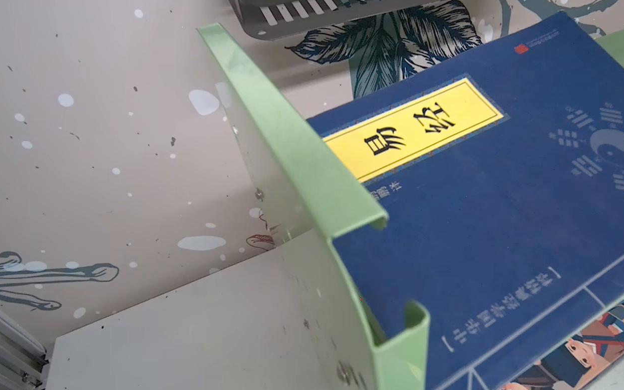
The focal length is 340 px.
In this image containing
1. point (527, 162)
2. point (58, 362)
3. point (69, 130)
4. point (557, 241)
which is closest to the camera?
point (557, 241)

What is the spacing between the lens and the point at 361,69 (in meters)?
0.50

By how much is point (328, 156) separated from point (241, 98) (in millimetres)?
47

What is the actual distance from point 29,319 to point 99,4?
1.324ft

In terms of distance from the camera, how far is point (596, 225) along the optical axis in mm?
114

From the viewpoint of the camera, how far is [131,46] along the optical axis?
1.341ft

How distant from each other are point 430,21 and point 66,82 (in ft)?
1.50

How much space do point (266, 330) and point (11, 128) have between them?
1.136 ft

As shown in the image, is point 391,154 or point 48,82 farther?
point 48,82

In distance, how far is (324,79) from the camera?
0.49 metres

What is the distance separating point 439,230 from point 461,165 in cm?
3.6

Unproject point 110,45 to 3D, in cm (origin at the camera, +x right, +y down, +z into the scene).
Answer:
(-20.5, -14.4, 40.4)

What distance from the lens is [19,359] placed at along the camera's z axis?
0.52m

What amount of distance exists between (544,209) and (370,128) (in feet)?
0.29

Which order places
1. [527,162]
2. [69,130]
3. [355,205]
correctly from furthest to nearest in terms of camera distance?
[69,130], [527,162], [355,205]

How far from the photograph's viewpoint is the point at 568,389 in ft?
0.66

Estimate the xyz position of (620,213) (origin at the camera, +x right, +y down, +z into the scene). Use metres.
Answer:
(0.121, 0.006, 0.115)

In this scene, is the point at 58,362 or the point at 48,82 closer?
the point at 48,82

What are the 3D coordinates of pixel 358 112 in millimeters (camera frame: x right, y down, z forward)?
(26, -41, 182)

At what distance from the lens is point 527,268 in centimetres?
11.0

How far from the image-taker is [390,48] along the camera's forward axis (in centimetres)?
50.1

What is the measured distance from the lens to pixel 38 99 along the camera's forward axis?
0.41m

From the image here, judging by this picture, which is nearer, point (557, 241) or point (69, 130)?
point (557, 241)
